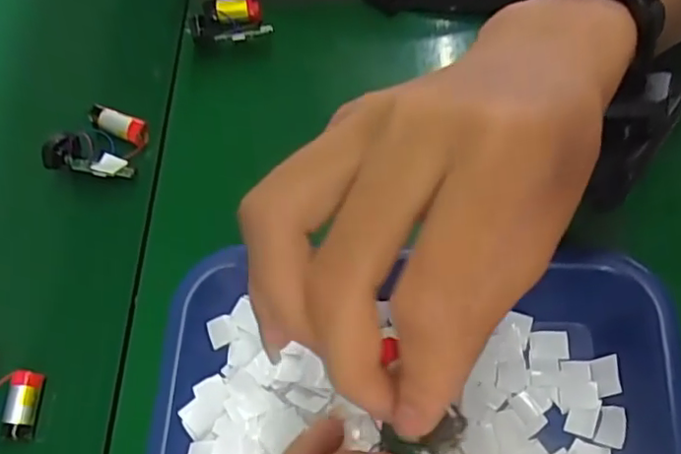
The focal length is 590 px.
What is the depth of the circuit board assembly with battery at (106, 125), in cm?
37.6
